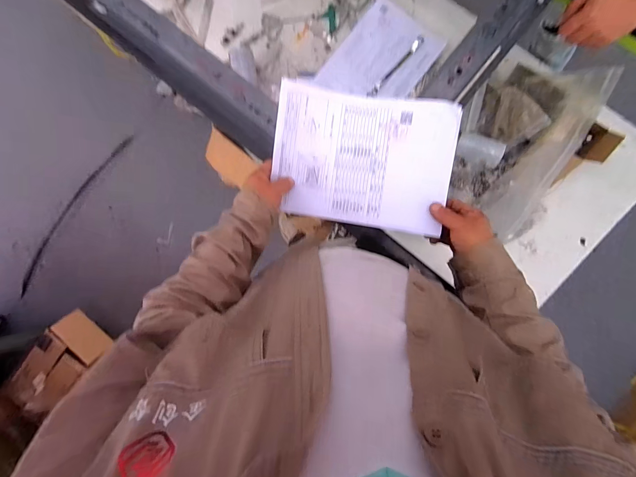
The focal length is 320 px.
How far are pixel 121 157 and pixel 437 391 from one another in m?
1.84

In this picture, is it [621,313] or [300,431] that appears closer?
[300,431]

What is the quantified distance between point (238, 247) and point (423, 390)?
0.31m

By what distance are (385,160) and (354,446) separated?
0.43 metres

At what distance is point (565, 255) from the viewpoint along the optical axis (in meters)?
0.76

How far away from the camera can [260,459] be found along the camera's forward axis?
15.9 centimetres

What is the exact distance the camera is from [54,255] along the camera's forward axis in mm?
1649

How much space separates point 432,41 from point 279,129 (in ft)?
1.73

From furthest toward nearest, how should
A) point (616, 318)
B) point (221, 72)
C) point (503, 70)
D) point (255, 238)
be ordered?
point (616, 318) > point (503, 70) > point (221, 72) > point (255, 238)

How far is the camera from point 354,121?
541 millimetres

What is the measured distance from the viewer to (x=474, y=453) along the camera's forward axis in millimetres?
195

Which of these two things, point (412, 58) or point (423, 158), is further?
point (412, 58)

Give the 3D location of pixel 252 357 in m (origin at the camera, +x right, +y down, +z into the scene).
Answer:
(-0.055, 0.100, 0.265)

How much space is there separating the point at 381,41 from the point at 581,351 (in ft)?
5.80

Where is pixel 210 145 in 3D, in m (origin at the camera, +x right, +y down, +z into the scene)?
(-0.463, -0.402, 1.361)

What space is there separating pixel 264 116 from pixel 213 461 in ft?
1.69

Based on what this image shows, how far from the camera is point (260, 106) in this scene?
1.884 feet

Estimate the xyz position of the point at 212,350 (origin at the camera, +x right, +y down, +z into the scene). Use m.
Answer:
(-0.094, 0.101, 0.283)

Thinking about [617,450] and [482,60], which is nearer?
[617,450]

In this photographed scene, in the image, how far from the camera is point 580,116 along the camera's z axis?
66.8 centimetres

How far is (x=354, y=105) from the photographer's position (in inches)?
21.15

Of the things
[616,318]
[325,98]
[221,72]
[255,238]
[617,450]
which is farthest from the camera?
[616,318]

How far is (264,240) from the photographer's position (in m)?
0.49
